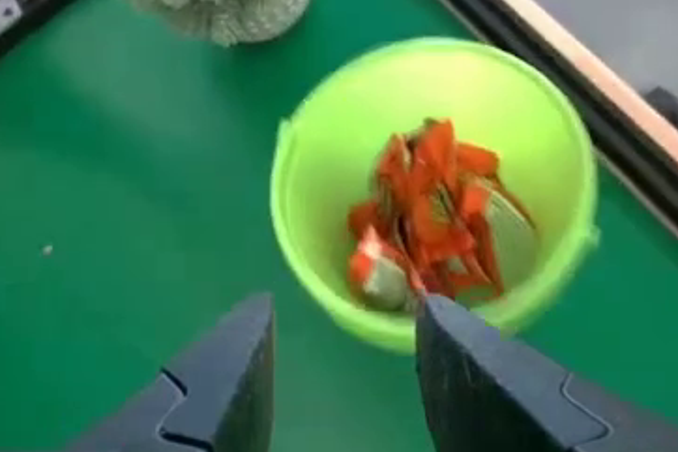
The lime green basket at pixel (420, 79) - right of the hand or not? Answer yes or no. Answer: yes
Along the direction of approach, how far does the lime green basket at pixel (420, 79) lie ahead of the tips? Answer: around 0.241 metres
